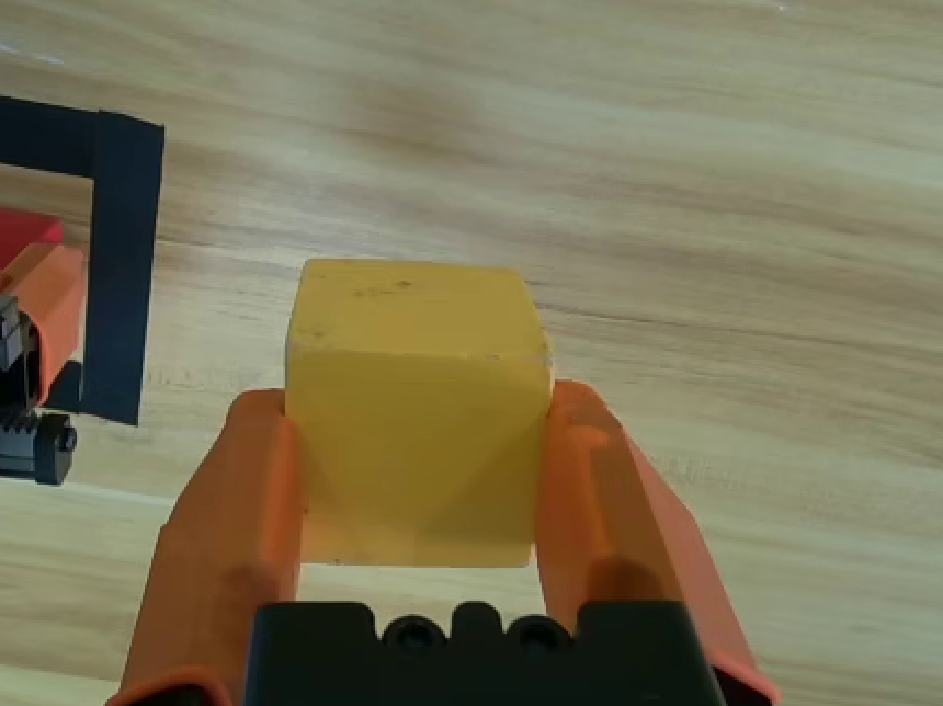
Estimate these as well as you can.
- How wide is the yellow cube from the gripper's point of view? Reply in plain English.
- A gripper closing on the yellow cube needs an opening of about 40 mm.
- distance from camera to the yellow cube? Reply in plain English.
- From the lens, the yellow cube is about 129 mm away.
